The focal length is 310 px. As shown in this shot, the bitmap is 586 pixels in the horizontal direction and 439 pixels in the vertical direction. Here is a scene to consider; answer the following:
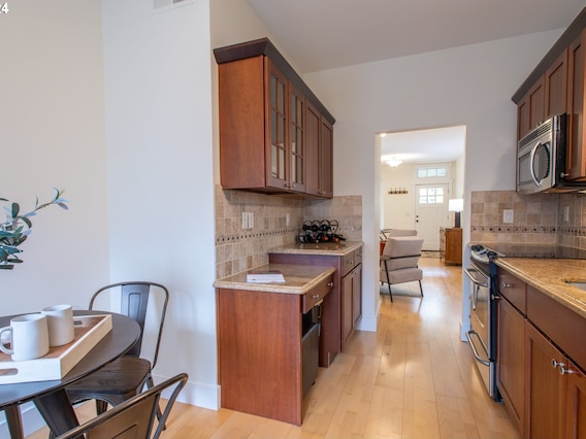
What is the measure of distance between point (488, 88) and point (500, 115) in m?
0.28

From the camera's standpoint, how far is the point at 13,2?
1660mm

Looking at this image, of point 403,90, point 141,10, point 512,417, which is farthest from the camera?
point 403,90

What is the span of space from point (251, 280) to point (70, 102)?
160cm

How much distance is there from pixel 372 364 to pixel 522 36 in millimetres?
3088

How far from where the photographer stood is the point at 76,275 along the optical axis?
1970mm

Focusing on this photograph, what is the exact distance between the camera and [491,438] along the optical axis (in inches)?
64.7

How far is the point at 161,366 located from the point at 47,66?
78.2 inches

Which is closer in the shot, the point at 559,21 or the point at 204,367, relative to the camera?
the point at 204,367

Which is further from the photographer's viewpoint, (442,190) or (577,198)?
(442,190)

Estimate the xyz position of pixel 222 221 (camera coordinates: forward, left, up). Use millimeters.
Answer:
(1976, 452, -11)

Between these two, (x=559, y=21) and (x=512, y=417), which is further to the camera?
(x=559, y=21)

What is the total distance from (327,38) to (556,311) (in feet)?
8.57

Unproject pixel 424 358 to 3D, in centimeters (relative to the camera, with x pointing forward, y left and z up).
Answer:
(256, -109, -115)

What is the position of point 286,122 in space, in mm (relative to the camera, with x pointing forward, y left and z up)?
(2158, 48, 678)

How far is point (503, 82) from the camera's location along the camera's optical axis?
2791 millimetres

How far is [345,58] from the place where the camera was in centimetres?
309

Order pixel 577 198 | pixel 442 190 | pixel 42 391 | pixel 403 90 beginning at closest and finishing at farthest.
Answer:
pixel 42 391
pixel 577 198
pixel 403 90
pixel 442 190

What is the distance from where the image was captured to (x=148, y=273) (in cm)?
208

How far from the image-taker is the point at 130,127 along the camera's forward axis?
209 centimetres

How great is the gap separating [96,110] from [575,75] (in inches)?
115

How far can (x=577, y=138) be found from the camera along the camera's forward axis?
1.67 m

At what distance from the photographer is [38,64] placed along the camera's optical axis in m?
1.77
